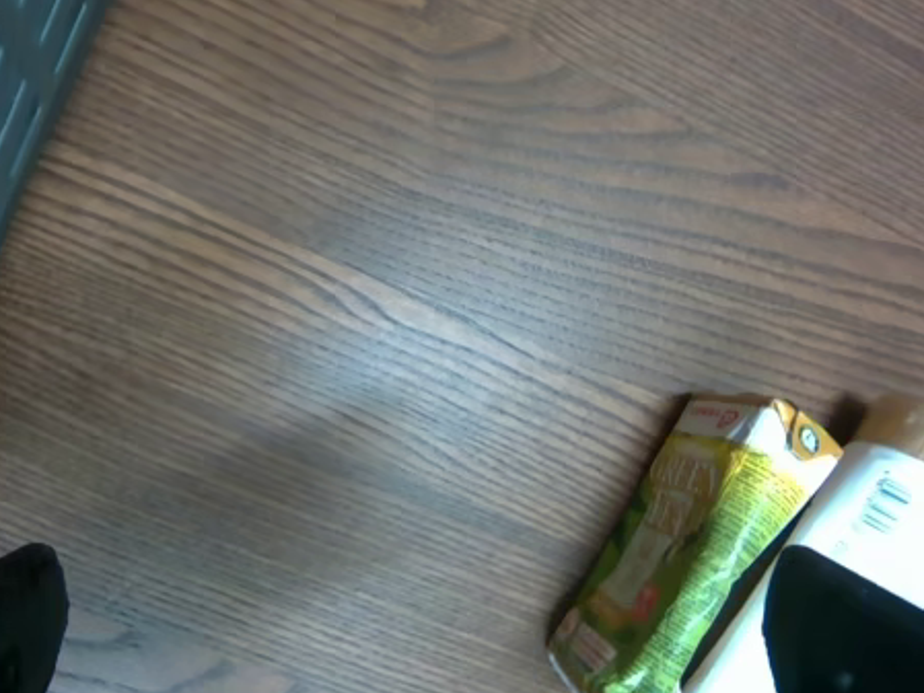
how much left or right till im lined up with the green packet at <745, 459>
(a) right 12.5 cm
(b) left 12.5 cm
(a) right 12.5 cm
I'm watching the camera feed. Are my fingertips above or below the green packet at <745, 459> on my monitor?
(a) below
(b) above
(a) below
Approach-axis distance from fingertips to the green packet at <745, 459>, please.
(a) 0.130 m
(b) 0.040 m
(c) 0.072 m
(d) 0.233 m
(a) 0.130 m
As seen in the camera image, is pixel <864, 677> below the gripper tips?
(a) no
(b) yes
(b) yes
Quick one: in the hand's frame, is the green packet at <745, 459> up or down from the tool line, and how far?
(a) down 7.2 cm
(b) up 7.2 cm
(a) down 7.2 cm
